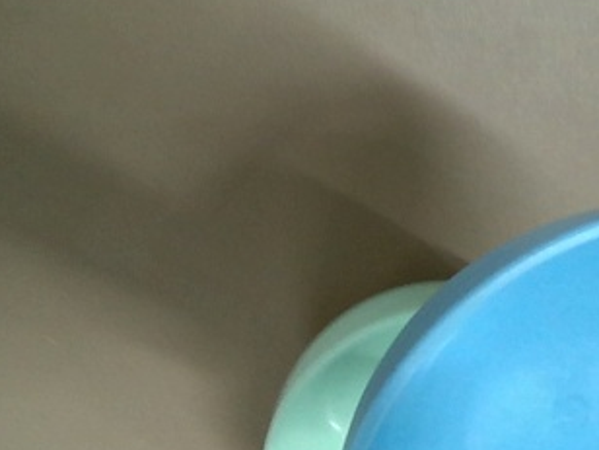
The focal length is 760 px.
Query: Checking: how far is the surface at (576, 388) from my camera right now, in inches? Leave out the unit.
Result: 6.7
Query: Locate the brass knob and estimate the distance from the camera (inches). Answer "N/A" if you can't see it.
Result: N/A
